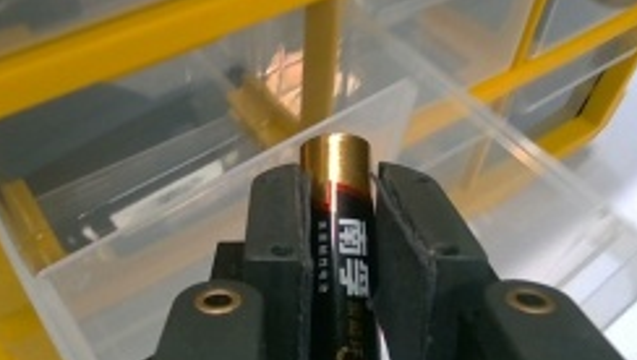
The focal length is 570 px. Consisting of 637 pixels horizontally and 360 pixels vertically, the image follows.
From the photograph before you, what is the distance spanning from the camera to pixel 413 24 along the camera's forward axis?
21.1cm

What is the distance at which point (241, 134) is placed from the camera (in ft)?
0.880

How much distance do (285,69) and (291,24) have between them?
0.024 meters

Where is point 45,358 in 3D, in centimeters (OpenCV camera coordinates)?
(-9.3, 6.1, 18.5)

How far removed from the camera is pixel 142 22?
13.9 centimetres

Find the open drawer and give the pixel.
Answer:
(178, 251)

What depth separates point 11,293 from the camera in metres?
0.163

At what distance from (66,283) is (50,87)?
1.93 inches

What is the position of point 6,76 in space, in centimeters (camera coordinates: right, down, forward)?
(-7.1, -2.3, 12.3)

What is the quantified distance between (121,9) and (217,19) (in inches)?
1.03

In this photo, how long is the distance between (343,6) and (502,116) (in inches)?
6.12

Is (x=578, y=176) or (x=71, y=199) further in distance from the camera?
(x=578, y=176)

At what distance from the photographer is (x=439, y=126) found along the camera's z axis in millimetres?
170

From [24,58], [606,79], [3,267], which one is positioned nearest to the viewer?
[24,58]

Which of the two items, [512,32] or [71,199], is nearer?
[71,199]

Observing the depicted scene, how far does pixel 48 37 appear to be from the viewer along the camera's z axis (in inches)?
5.08

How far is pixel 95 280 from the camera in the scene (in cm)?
11.9

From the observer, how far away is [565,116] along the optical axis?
1.318ft
